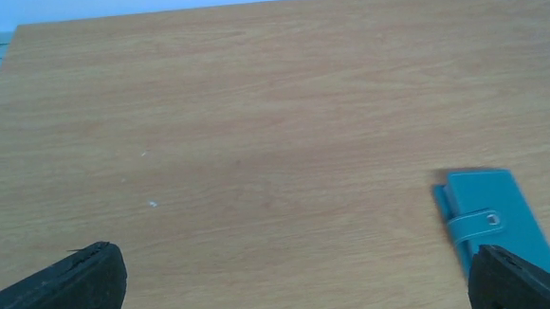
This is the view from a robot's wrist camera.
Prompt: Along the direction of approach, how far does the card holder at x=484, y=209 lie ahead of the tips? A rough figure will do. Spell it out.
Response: Twenty centimetres

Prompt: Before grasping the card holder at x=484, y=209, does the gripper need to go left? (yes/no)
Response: No

